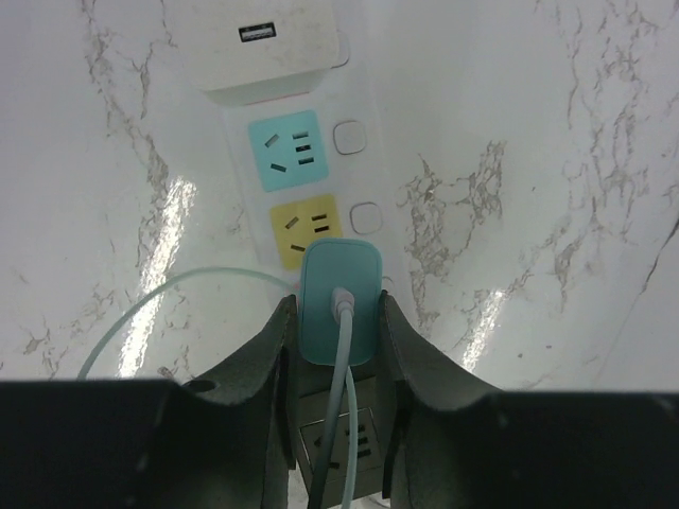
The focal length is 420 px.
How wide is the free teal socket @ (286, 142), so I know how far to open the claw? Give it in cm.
~3.4 centimeters

